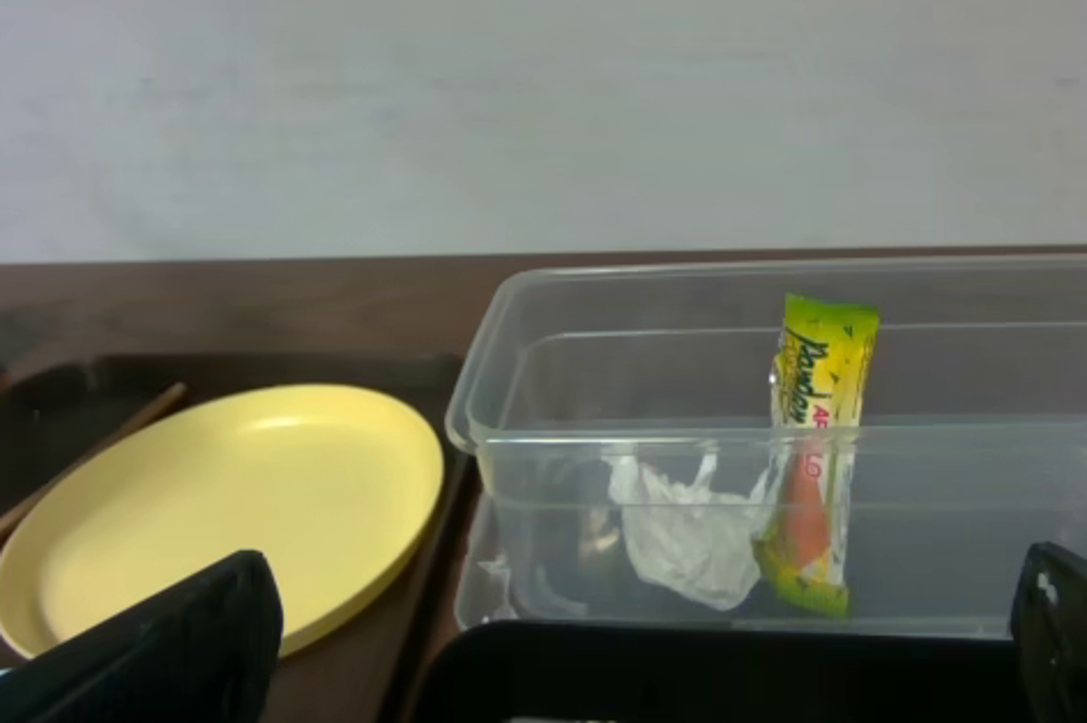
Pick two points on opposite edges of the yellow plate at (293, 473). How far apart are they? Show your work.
Physical size ≈ 18.1 cm
Edges: (21, 522), (426, 519)
Apparent size = √((426 − 21)² + (522 − 519)²) = 405 px
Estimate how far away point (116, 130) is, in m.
0.595
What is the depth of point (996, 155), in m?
0.565
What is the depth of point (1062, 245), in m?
0.597
